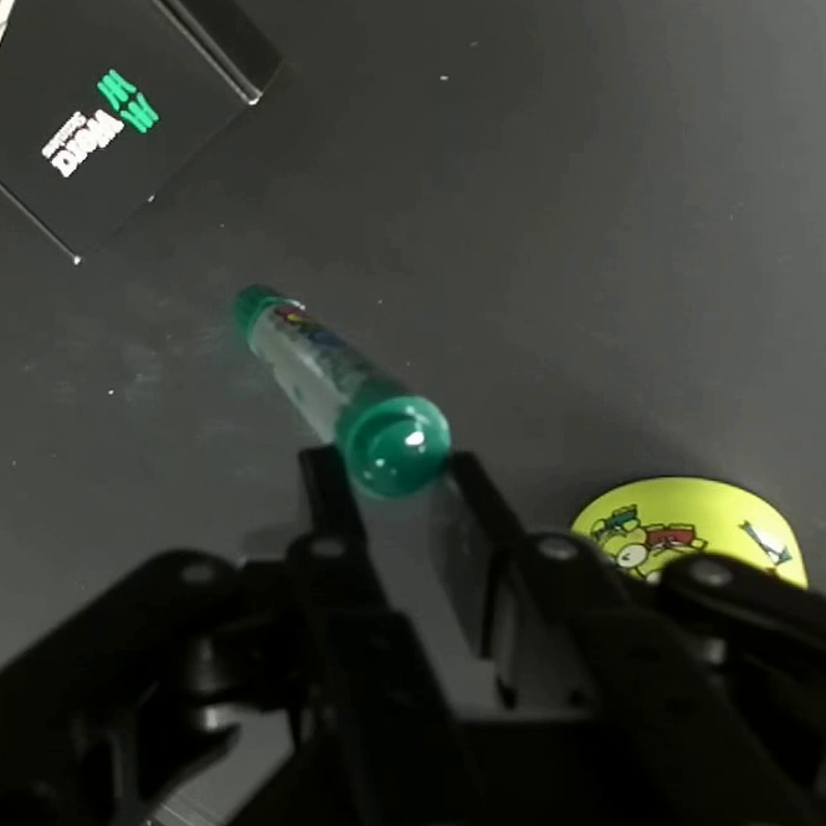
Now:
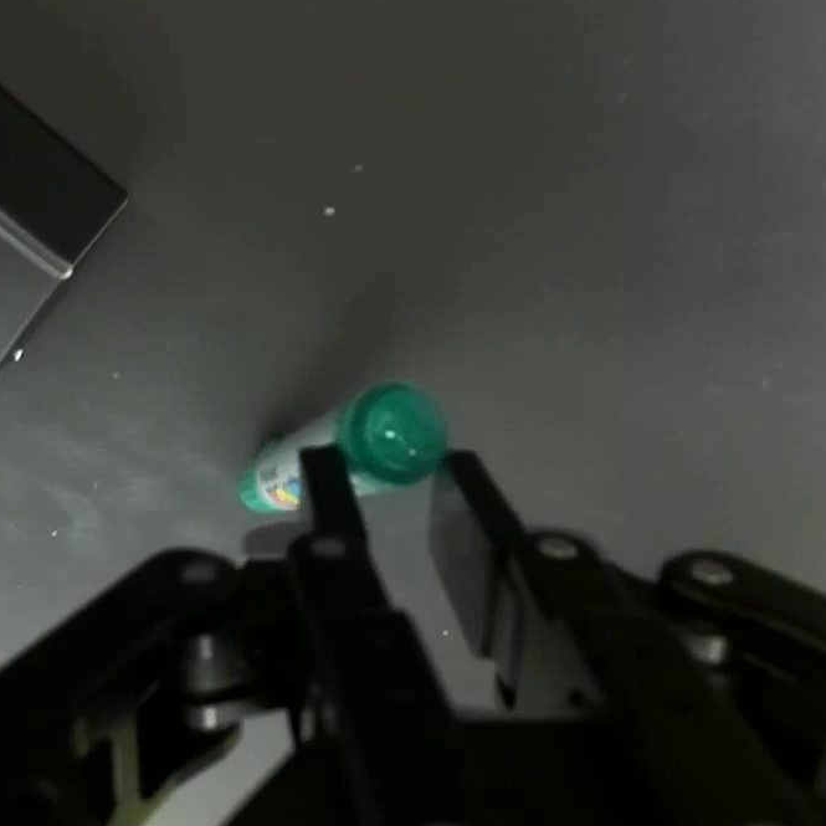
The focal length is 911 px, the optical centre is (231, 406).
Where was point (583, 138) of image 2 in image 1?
[638, 29]
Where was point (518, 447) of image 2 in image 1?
[545, 283]
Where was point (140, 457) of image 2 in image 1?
[219, 307]
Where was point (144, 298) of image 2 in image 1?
[268, 154]
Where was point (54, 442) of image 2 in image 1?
[139, 295]
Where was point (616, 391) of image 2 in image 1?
[626, 232]
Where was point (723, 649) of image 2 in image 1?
on the gripper
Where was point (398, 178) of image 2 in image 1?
[501, 54]
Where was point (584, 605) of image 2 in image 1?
on the gripper
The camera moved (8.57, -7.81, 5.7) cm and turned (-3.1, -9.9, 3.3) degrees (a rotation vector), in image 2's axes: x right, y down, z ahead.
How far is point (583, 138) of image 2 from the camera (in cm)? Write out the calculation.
Same point in image 1: (638, 29)
Lens distortion: small
With the camera's turn undone = (638, 29) rotated by (3.1, 9.9, -3.3) degrees = (831, -103)
Parallax in x = 831 − 583 = 248 px
Pixels from centre = 831 − 231 = 600 px
Depth = (focal length × move right − pixels from centre × move ahead) / parallax = (911 × 8.57 − 600 × 5.7) / 248 = (7807.27 − 3420) / 248 = 4387.27 / 248 = 17.7 cm
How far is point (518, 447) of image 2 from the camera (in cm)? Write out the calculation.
Same point in image 1: (545, 283)
Lens distortion: small
With the camera's turn undone = (545, 283) rotated by (3.1, 9.9, -3.3) degrees = (728, 196)
Parallax in y = 196 − 447 = -251 px
Pixels from centre = 196 − 406 = -210 px
Depth = (focal length × move down − pixels from centre × move ahead) / parallax = (911 × (-7.81) − (-210) × 5.7) / (-251) = (-7114.91 − (-1197)) / (-251) = -5917.91 / (-251) = 23.6 cm
